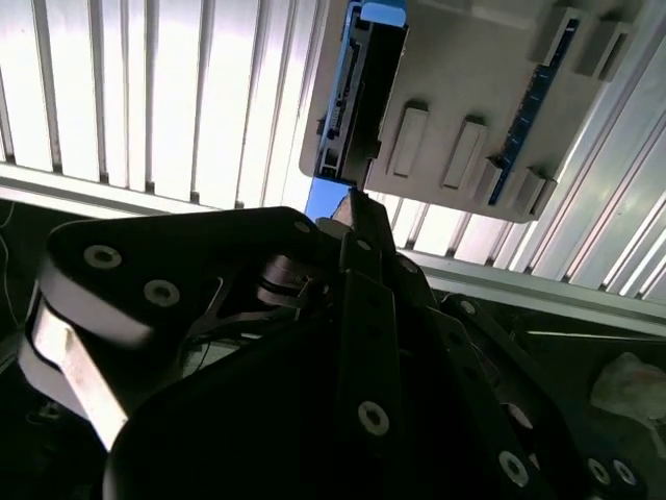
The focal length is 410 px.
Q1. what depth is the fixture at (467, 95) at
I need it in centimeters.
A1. about 30.4 centimeters

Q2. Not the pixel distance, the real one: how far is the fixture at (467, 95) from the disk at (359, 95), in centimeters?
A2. about 16.9 centimeters

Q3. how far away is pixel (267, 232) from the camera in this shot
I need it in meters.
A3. about 0.105 meters

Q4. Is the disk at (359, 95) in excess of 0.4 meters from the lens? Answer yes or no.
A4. no

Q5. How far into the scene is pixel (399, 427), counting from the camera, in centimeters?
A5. about 6.6 centimeters

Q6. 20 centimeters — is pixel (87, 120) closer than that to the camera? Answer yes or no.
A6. no

